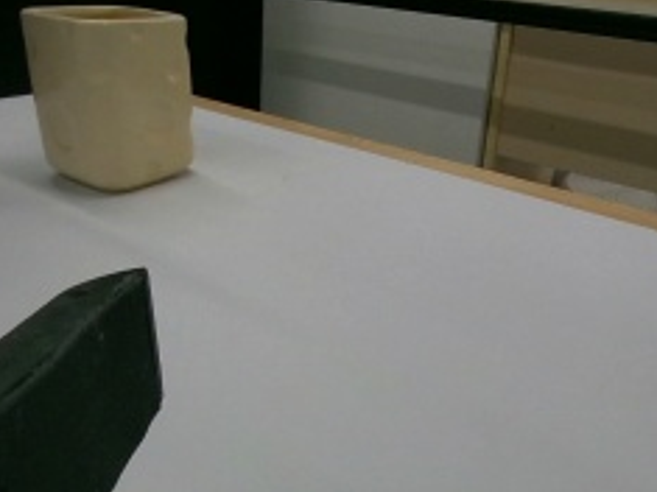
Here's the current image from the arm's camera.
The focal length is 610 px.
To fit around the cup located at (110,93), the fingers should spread 98 mm.
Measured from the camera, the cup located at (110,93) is 373 mm away.
